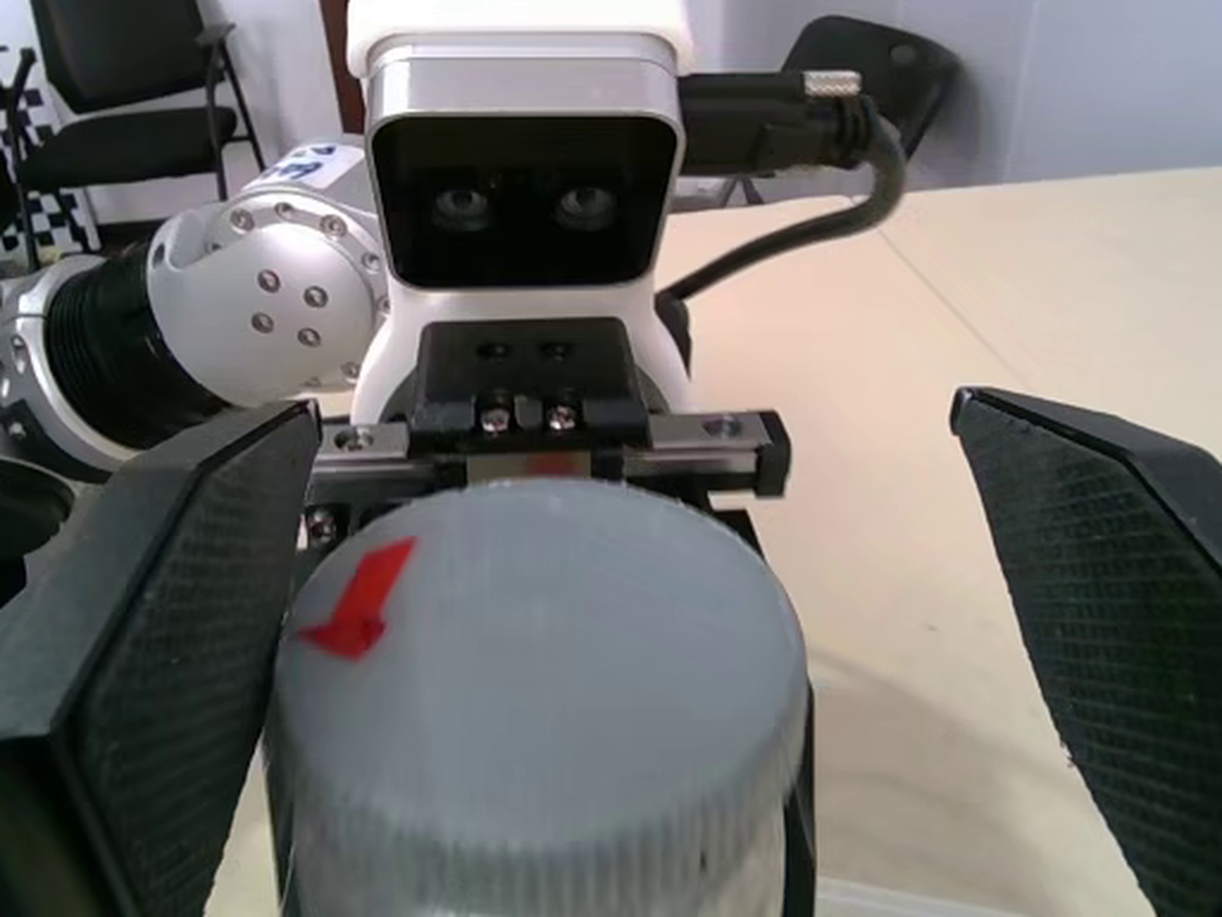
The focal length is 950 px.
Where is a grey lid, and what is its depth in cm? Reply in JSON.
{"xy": [539, 668], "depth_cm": 7.9}
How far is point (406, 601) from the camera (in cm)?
8.7
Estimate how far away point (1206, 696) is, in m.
0.064
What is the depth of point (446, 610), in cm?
8.5
